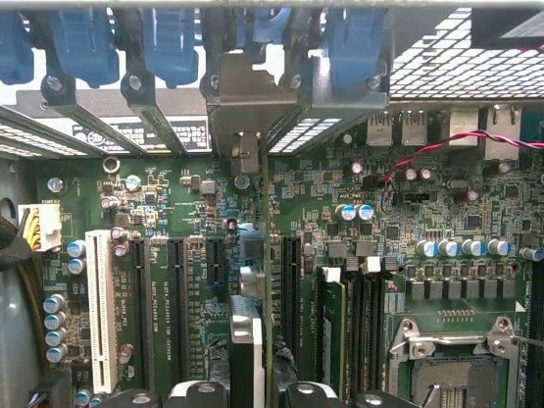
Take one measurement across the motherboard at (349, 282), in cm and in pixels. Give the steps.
Physical span: about 27.3 cm
Edges: (45, 258), (528, 297)
Span in pixels = sqrt((528 - 45)^2 + (297 - 258)^2) = 485 px
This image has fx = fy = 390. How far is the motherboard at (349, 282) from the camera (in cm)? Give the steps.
Depth = focal length * physical span / span in pixels = 390 * 27.3 / 485 = 22.0 cm
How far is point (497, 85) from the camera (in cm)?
15.4
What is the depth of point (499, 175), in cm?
20.8
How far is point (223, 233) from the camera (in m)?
0.211
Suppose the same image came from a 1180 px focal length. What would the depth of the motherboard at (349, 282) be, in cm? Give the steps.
Depth = focal length * physical span / span in pixels = 1180 * 27.3 / 485 = 66.4 cm
